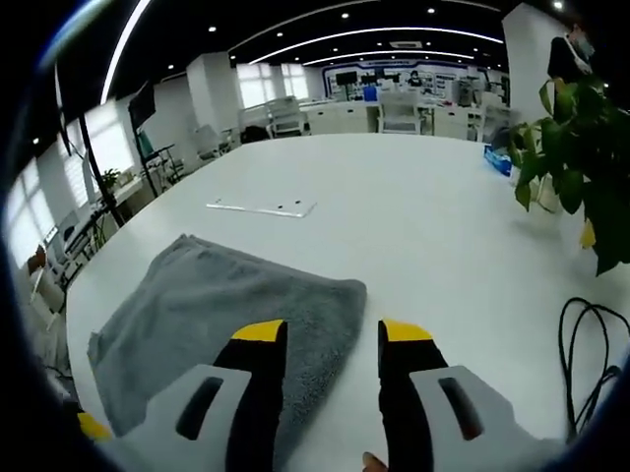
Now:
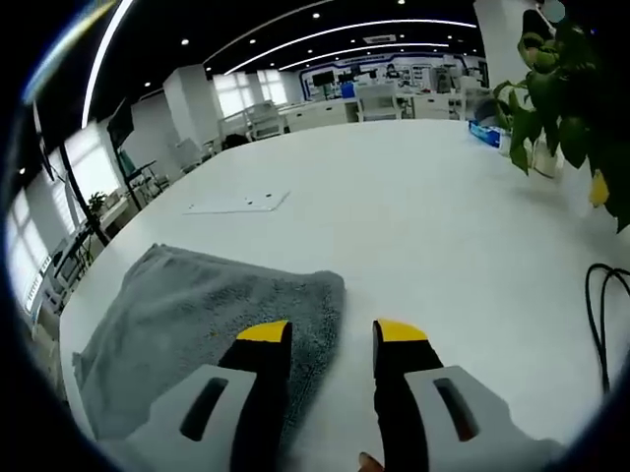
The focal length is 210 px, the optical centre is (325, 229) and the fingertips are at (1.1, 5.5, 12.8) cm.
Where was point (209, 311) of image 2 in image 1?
[247, 305]
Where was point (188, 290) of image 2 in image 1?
[225, 283]
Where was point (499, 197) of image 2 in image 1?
[502, 227]
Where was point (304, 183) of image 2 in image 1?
[331, 193]
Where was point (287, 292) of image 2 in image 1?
[320, 294]
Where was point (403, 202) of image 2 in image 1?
[418, 224]
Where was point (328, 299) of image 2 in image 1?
[353, 304]
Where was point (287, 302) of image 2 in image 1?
[319, 303]
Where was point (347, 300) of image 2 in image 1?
[367, 306]
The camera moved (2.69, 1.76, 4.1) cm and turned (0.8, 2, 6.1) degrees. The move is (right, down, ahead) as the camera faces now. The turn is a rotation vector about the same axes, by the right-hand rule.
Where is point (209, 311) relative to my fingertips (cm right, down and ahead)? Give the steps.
Match in image 1: (247, 305)
Lens distortion: too large to triangulate
Depth by eye ≈ 17.0 cm
Right of the camera ≈ -11.4 cm
Down from the camera ≈ 8.0 cm
From the fingertips = (right, down, depth) - fingertips = (-11.4, 8.0, 17.0) - (1.1, 5.5, 12.8) = (-12.5, 2.5, 4.2) cm
If I closed now, would that point be between the fingertips? no
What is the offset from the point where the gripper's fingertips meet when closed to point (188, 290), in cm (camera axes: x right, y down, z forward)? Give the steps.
Match in image 1: (225, 283)
Lens distortion: too large to triangulate
Depth by eye ≈ 19.8 cm
Right of the camera ≈ -16.0 cm
Down from the camera ≈ 7.1 cm
From the fingertips = (right, down, depth) - fingertips = (-16.0, 7.1, 19.8) - (1.1, 5.5, 12.8) = (-17.1, 1.6, 7.0) cm
If I closed now, would that point be between the fingertips? no
